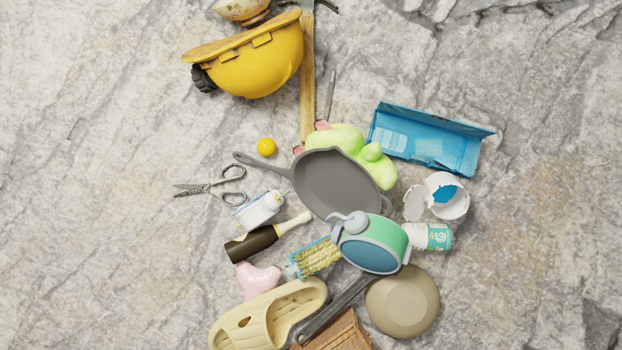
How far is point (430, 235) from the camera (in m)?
0.866
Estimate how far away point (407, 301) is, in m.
0.861
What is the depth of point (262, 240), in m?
0.883
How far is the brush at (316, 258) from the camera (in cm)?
89.1
